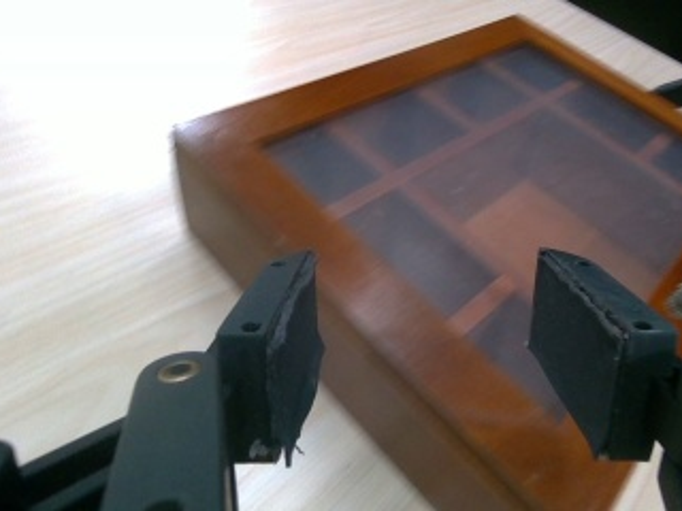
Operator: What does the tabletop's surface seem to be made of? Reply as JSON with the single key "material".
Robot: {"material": "light wood or wood-effect laminate"}
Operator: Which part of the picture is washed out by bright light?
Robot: The upper left
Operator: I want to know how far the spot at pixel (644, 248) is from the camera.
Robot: 0.191 metres.
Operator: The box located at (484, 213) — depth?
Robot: 0.192 metres.
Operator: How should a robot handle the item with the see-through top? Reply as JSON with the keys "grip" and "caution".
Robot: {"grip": "hold it firmly by its outer sides", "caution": "avoid pressing on the clear panel and keep it level"}
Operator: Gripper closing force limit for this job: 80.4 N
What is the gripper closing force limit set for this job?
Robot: 80.4 N
